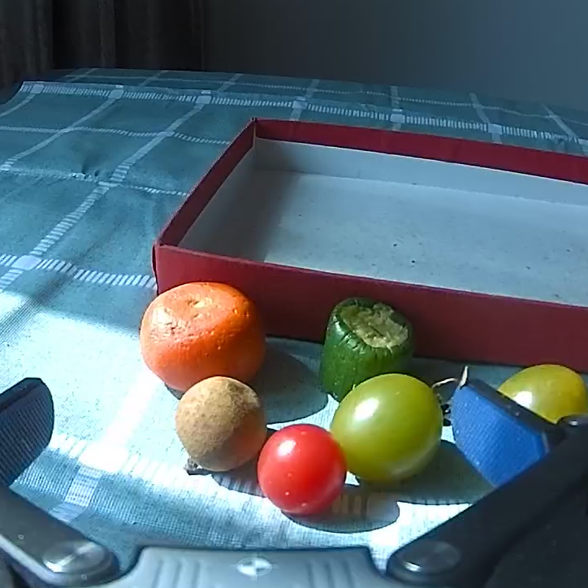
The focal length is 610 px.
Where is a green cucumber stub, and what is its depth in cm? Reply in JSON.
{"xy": [370, 338], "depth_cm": 20.6}
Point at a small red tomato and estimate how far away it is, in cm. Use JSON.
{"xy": [302, 463], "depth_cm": 15.8}
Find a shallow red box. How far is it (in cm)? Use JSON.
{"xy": [510, 253], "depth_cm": 30.9}
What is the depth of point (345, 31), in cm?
124.1
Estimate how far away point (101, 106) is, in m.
0.556
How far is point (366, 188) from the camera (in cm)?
37.9
